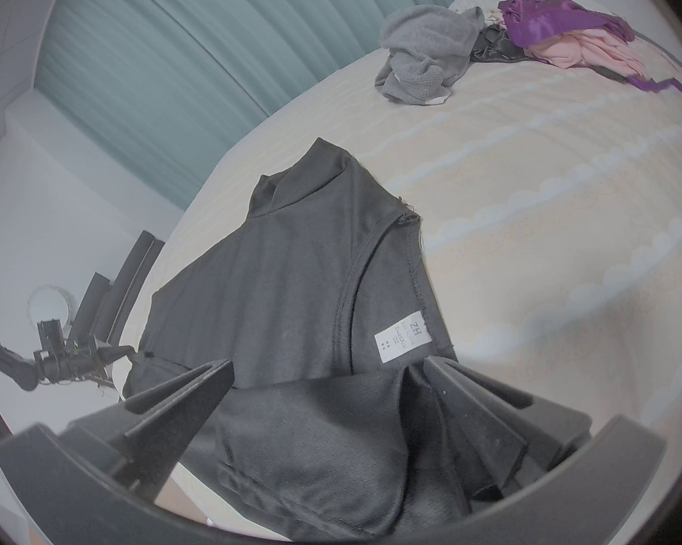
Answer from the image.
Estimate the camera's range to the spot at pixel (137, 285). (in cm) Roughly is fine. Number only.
148

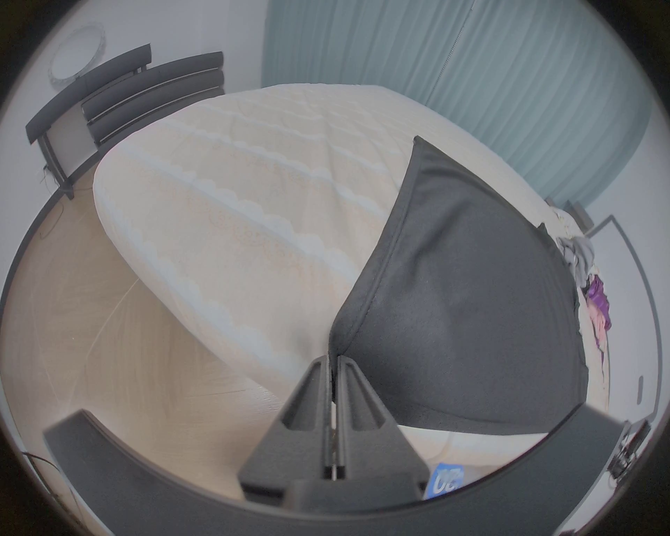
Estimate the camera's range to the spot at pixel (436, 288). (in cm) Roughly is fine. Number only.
13

